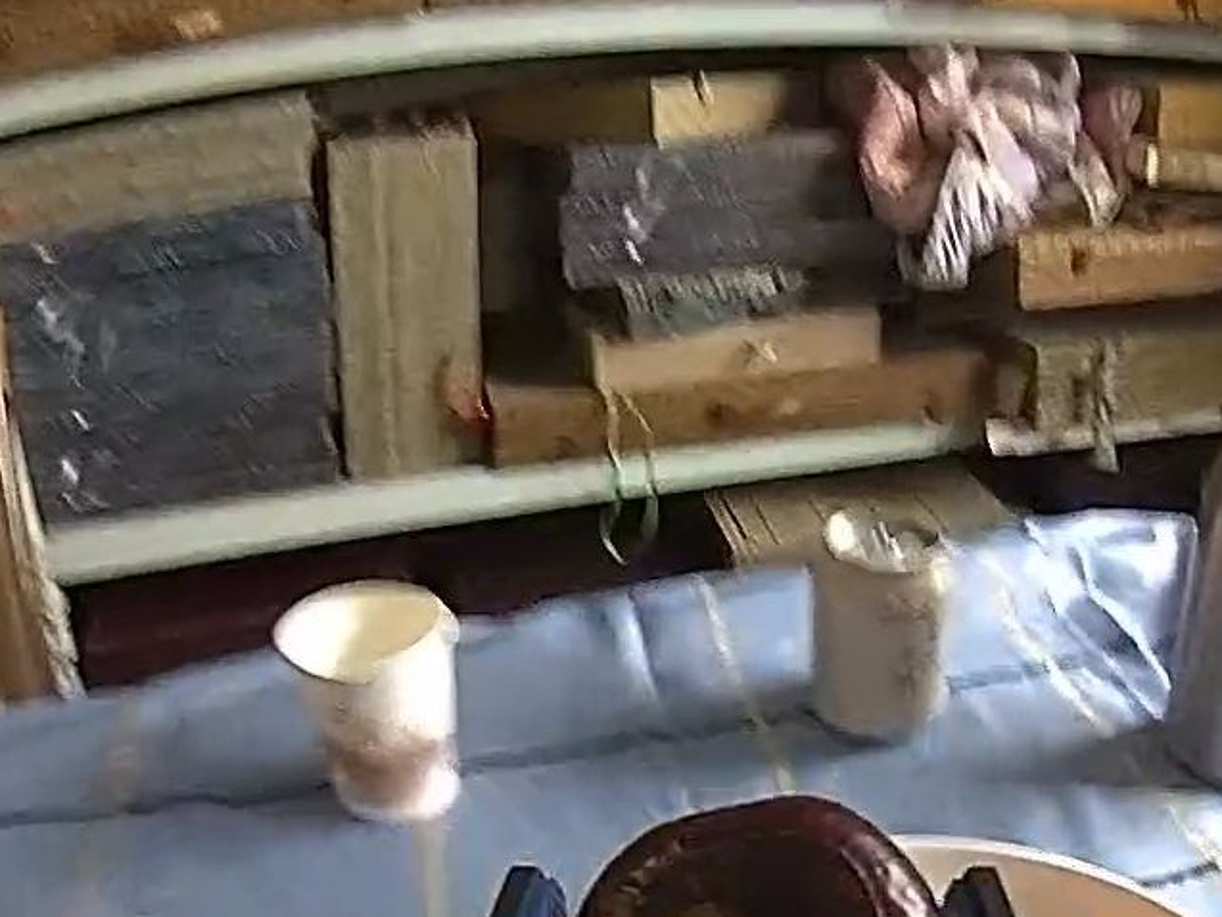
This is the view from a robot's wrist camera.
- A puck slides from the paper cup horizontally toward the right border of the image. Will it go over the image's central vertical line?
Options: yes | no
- yes
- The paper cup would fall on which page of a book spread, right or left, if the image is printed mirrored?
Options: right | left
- right
